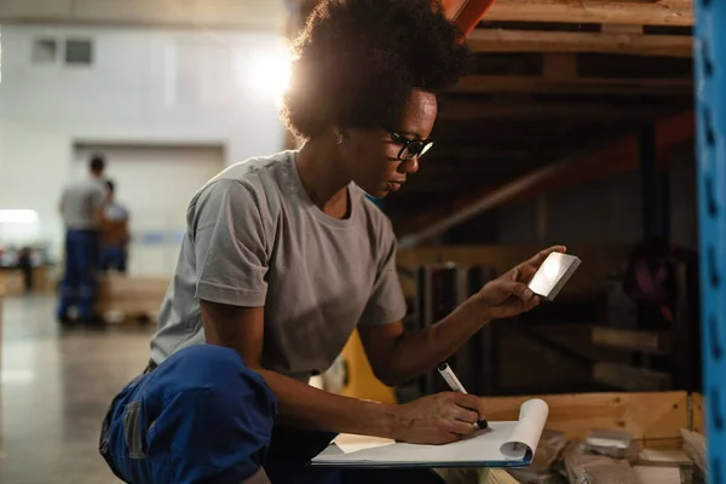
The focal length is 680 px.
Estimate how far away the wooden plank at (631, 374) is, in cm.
310.5
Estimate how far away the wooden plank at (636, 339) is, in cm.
308.2
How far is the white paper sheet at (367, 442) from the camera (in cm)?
167.6
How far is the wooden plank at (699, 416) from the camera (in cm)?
203.9
